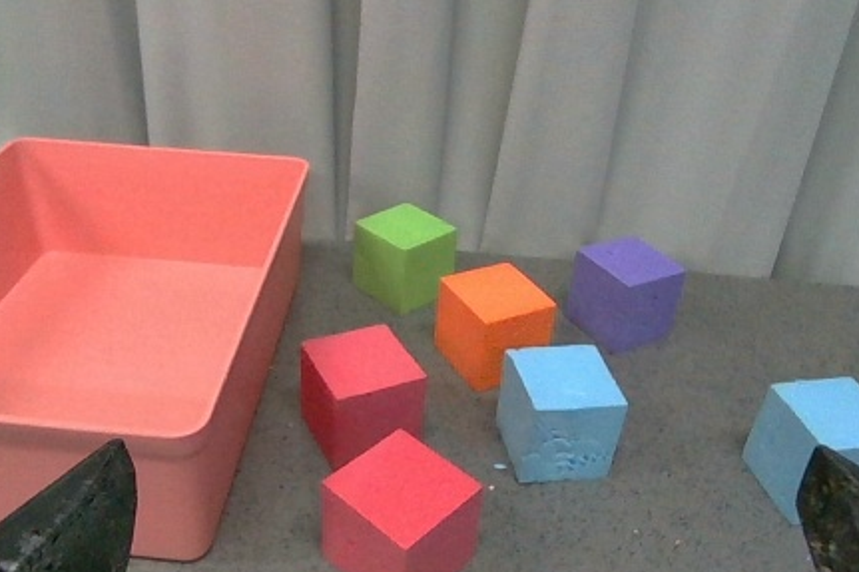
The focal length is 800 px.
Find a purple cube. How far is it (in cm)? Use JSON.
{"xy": [624, 286], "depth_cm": 57.8}
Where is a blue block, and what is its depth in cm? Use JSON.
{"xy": [830, 413], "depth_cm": 46.5}
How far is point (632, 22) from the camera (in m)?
0.599
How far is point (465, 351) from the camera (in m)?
0.564
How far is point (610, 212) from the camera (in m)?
0.702
